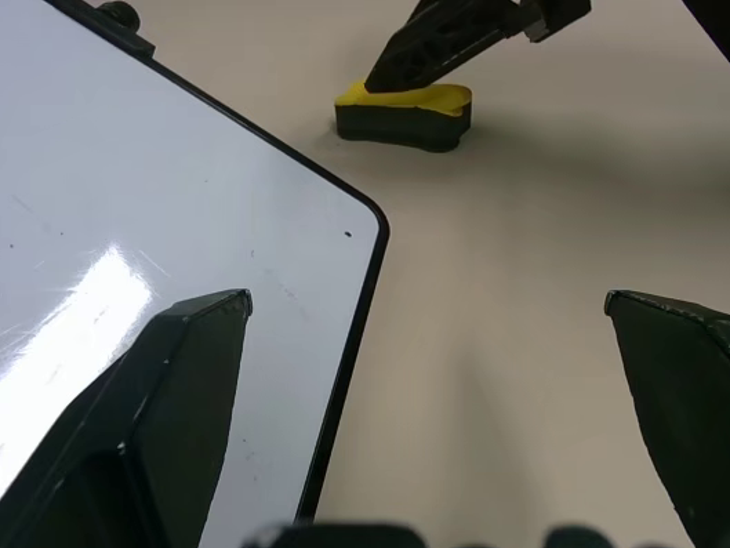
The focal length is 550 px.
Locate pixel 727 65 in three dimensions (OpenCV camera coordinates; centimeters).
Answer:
(21.2, -12.2, 30.2)

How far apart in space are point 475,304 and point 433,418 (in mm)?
49

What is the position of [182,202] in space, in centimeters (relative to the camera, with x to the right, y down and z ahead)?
(-4.8, -1.9, 14.5)

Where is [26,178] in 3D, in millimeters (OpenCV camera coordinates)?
(-77, -22, 124)

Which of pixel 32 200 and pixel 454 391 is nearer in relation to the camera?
pixel 32 200

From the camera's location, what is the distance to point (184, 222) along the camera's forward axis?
0.471ft

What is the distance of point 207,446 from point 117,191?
0.082 metres

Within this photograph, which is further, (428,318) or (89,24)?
(428,318)

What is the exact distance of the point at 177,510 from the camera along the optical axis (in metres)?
0.069

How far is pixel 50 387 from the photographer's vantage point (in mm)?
112

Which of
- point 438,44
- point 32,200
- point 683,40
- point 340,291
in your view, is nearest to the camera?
point 32,200

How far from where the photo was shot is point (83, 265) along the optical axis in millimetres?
125

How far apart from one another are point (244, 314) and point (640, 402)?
0.233 ft

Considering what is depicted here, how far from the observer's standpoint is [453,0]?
0.221 m

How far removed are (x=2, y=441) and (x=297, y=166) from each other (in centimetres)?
10.6

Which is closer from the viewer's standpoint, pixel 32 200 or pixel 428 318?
pixel 32 200

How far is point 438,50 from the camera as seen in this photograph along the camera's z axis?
0.234 m

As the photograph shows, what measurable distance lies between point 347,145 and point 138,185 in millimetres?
146

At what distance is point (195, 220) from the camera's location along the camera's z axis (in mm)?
146

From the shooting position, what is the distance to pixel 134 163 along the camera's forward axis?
141 millimetres

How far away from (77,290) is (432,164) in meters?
0.174

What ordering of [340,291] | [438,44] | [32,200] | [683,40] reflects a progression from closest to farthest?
[32,200]
[340,291]
[438,44]
[683,40]

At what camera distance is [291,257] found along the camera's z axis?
0.159 meters
